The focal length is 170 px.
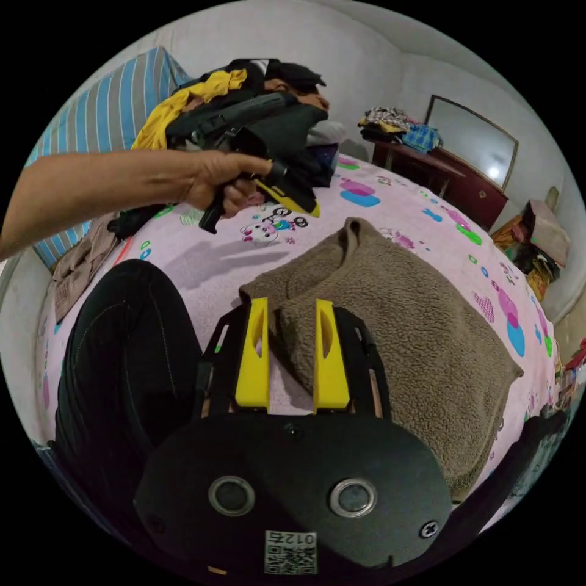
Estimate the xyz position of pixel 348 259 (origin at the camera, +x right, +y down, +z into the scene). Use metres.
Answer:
(0.103, -0.073, 0.305)

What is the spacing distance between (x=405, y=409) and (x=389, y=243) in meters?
0.31

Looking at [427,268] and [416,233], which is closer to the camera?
[427,268]

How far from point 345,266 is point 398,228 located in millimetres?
295

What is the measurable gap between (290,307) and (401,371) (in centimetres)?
18.1

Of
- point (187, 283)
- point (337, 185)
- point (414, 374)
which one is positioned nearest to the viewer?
point (414, 374)

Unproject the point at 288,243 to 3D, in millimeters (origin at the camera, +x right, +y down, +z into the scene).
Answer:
(-12, -129, 384)

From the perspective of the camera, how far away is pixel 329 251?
1.084 ft

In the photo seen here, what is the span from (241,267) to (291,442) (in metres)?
0.34

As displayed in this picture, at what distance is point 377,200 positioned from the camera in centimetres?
51.9

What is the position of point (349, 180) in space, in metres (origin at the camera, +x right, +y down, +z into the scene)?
(0.242, -0.513, 0.617)

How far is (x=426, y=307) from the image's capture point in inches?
9.20

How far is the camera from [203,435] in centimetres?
4.0

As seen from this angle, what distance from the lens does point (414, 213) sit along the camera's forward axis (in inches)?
18.97

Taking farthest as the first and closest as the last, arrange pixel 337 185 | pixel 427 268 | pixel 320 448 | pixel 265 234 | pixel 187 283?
pixel 337 185
pixel 265 234
pixel 187 283
pixel 427 268
pixel 320 448

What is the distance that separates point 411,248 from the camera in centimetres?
37.9

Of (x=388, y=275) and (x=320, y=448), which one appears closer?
(x=320, y=448)

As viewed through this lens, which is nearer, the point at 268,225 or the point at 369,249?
the point at 369,249

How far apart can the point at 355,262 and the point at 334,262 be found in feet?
0.13

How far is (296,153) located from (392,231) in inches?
13.01

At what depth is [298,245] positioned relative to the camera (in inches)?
14.96

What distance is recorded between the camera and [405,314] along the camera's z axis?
0.24 meters

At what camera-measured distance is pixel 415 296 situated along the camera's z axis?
9.79 inches
